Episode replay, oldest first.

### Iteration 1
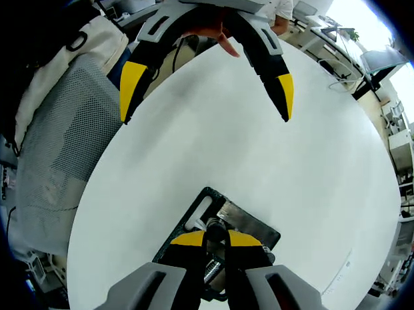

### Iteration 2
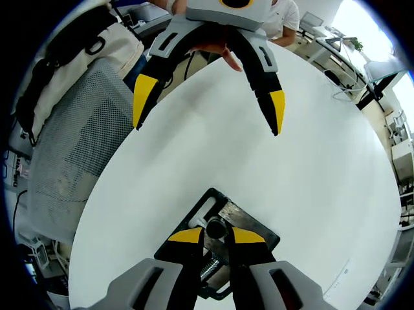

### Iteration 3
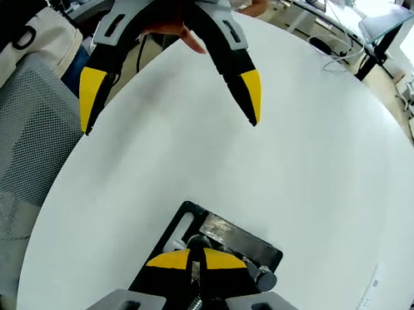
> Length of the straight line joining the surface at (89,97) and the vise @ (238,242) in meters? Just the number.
0.173
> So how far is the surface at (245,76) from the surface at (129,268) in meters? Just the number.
0.237
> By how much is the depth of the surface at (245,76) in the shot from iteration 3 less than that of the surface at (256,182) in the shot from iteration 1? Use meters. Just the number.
0.052
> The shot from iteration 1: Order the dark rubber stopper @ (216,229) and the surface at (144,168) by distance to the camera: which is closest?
dark rubber stopper @ (216,229)
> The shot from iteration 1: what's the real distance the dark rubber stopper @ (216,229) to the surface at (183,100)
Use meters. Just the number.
0.203
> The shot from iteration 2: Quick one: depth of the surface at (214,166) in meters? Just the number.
0.206
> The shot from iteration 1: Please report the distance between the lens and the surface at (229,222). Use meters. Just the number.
0.137
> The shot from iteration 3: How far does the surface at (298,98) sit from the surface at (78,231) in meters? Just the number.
0.396
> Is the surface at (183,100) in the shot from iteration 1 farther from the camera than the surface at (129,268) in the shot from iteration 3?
yes
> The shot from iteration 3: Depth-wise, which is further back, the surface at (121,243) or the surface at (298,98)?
surface at (298,98)
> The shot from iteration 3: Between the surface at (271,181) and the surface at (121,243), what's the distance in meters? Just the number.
0.200
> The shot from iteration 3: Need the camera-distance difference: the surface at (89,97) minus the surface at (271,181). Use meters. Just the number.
-0.109
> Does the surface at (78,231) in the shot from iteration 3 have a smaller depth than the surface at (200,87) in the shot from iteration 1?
yes
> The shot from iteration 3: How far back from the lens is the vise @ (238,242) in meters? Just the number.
0.144
